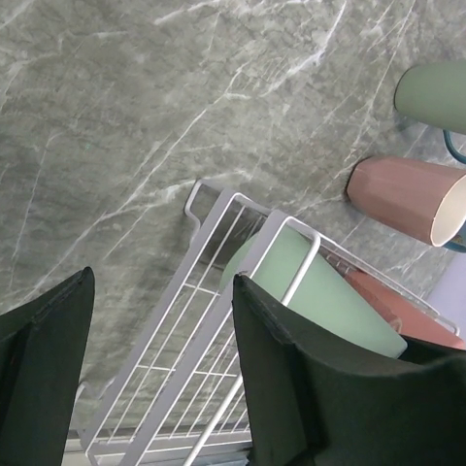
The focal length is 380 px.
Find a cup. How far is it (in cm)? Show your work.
Position in the image: (424, 199)
Opposite edges: (396, 229), (423, 162)
Size in the image = √((423 − 396)² + (229 − 162)²) = 72 px
Real size ≈ 7.6 cm
Distance from the camera = focal length × real size ÷ size in the image = 380 × 7.6 ÷ 72 = 40.1 cm
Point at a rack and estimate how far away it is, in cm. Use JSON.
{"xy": [165, 403], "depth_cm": 27.4}
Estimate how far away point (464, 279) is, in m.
0.796
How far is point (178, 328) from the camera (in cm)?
40.8
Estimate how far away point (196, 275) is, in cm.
39.1
